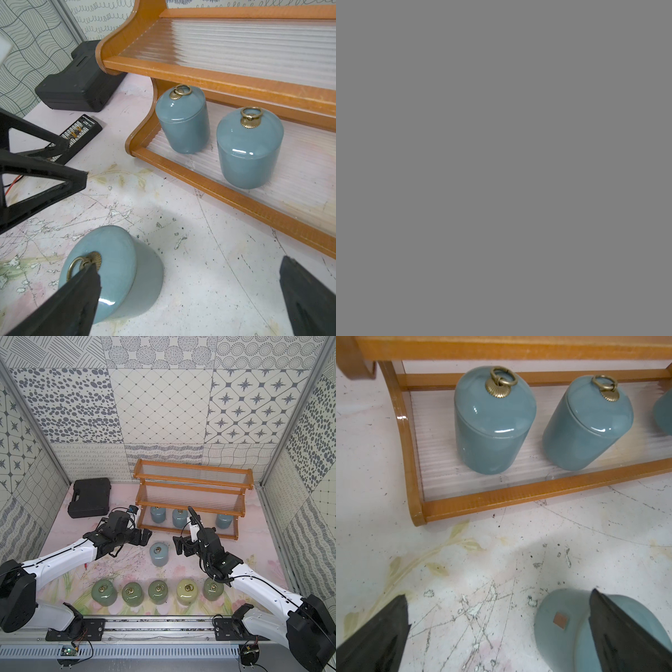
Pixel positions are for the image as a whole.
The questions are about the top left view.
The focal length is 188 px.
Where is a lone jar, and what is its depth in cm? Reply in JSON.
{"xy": [111, 271], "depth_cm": 17.2}
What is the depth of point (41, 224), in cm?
33.2
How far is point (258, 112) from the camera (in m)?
0.21
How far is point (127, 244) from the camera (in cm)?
18.8
